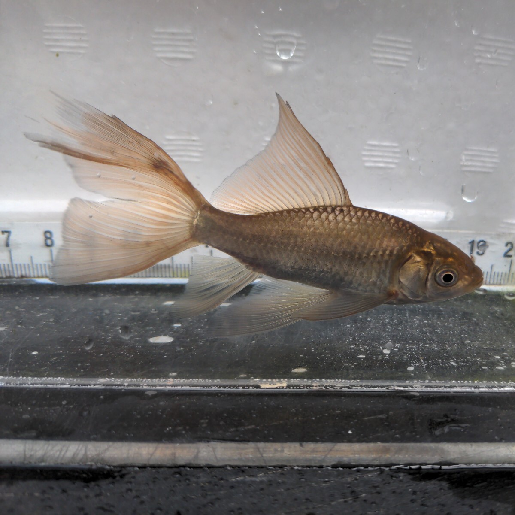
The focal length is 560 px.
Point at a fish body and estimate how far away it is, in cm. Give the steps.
Position in the image: (246, 225)
Opposite edges: (27, 136), (478, 284)
Size in the image = sqrt((478 - 27)^2 + (284 - 136)^2) = 475 px
Real size ≈ 11.4 cm
Distance = focal length * real size / size in the image = 560 * 11.4 / 475 = 13.4 cm
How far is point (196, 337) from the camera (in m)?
0.163
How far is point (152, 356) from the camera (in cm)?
15.3
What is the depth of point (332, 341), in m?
0.163
